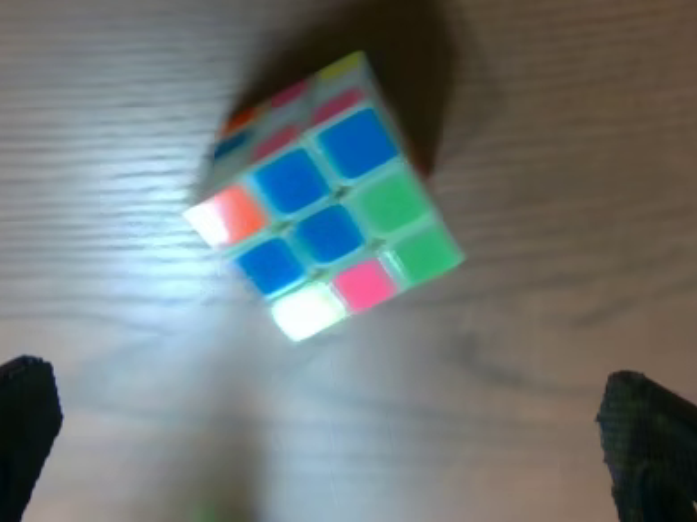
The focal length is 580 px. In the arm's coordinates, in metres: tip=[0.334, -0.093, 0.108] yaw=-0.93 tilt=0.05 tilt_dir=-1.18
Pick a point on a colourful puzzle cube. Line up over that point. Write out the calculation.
Colourful puzzle cube: at (315, 210)
Spot straight below the gripper: (312, 223)
Offset right in the picture ≈ 0.001 m
Offset up in the picture ≈ 0.004 m
Picture right, in the arm's axes = (cos(yaw), sin(yaw)) = (cos(-0.93), sin(-0.93)) = (0.598, -0.802)
Picture up, in the arm's axes = (-sin(yaw), cos(yaw)) = (0.802, 0.598)
Move = offset right × picture right + offset up × picture up = 0.001 × (0.598, -0.802) + 0.004 × (0.802, 0.598) = (0.004, 0.002) m
New position = tip + move = (0.334, -0.093) + (0.004, 0.002) = (0.338, -0.091) m
Length of the move = √(0.004² + 0.002²) = 0.004 m
Lined up before moving (within 0.02 m)? 0.004 < 0.02, so yes
